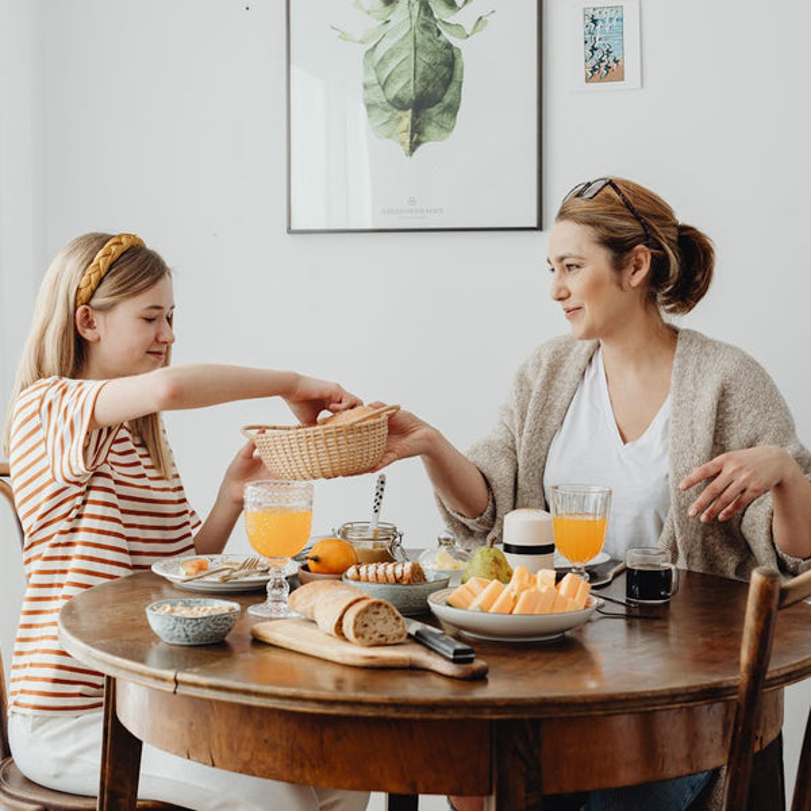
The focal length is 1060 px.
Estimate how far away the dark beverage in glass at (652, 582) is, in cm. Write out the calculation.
Endpoints: (625, 584), (673, 584)
True size ~ 7.1 cm
Apparent size = 673 - 625 = 48 px
Distance from the camera = focal length * true size / apparent size = 1060 * 7.1 / 48 = 156.8 cm
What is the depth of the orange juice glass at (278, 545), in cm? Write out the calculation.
Endpoints: (278, 480), (278, 618)
True size ~ 19.8 cm
Apparent size = 618 - 480 = 138 px
Distance from the camera = focal length * true size / apparent size = 1060 * 19.8 / 138 = 152.1 cm
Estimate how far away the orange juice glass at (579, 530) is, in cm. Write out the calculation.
Endpoints: (584, 485), (584, 577)
True size ~ 13.7 cm
Apparent size = 577 - 485 = 92 px
Distance from the camera = focal length * true size / apparent size = 1060 * 13.7 / 92 = 157.8 cm
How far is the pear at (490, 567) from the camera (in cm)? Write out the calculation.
Endpoints: (464, 571), (512, 571)
True size ~ 6.8 cm
Apparent size = 512 - 464 = 48 px
Distance from the camera = focal length * true size / apparent size = 1060 * 6.8 / 48 = 150.2 cm
